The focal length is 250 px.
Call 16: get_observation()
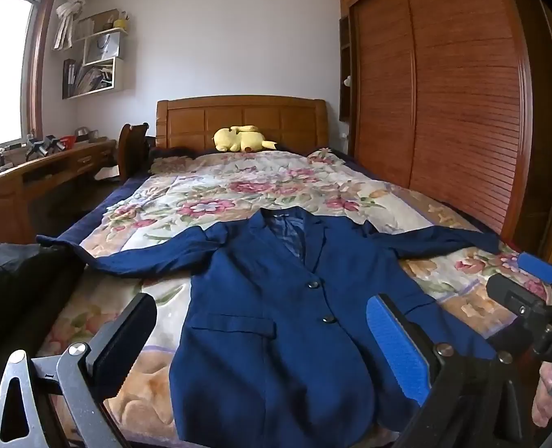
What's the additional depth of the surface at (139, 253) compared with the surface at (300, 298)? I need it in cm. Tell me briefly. 9.8 cm more distance.
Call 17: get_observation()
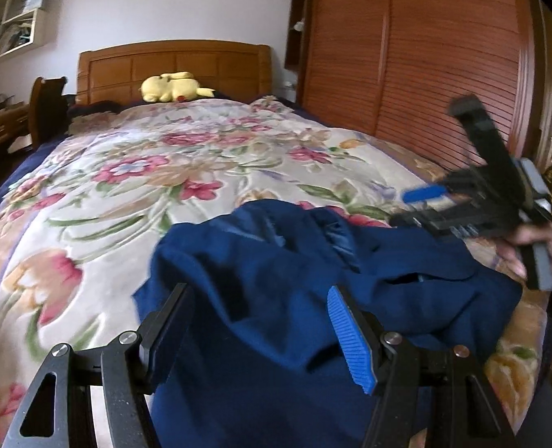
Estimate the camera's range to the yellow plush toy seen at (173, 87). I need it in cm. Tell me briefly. Estimated at 128.9 cm.
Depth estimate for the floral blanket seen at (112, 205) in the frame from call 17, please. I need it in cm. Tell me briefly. 38.7 cm or so.
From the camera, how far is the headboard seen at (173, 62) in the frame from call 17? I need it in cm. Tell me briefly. About 135.3 cm.
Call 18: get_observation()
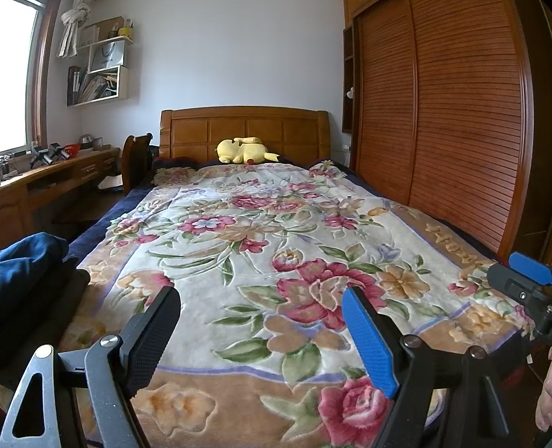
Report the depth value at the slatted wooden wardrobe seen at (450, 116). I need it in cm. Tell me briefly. Looks like 83.7 cm.
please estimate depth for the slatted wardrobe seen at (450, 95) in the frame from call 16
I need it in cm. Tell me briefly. 79.1 cm or so.
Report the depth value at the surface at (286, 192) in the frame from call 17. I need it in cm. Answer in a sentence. Its depth is about 50.0 cm.
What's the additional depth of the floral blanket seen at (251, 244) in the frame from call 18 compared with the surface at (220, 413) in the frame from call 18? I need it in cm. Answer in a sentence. I'd say 50.1 cm.
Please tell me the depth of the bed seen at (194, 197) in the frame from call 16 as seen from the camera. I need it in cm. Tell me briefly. Looks like 97.3 cm.
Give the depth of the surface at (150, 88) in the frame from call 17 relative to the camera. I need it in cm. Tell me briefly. Looks like 121.5 cm.
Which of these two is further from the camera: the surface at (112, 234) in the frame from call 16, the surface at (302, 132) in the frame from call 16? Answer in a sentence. The more distant is the surface at (302, 132) in the frame from call 16.
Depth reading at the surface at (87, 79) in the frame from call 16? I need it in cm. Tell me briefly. Around 129.8 cm.
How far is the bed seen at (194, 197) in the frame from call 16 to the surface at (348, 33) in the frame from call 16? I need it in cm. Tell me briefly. About 173.3 cm apart.
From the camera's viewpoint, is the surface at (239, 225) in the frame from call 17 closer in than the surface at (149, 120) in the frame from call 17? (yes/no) Yes
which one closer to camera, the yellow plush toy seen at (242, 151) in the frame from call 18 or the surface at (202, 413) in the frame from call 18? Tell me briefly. The surface at (202, 413) in the frame from call 18.
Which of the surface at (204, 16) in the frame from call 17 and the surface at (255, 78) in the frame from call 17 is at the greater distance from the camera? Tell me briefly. the surface at (255, 78) in the frame from call 17
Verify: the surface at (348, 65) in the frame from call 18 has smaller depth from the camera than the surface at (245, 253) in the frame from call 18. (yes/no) No
